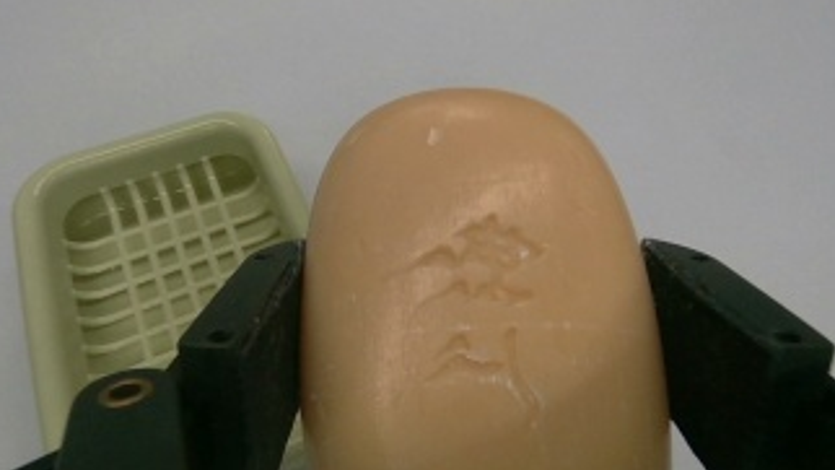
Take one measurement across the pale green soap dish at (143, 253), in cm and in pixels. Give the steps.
Real size ≈ 8.9 cm
Edges: (27, 323), (273, 141)
Apparent size = √((273 - 27)² + (323 - 141)²) = 306 px
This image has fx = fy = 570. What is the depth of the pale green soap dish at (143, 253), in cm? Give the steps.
Distance = focal length · real size / apparent size = 570 · 8.9 / 306 = 16.6 cm
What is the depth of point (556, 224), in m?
0.082
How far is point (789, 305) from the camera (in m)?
0.204
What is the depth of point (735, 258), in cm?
21.3
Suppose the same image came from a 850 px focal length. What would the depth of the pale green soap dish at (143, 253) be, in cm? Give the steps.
Distance = focal length · real size / apparent size = 850 · 8.9 / 306 = 24.7 cm
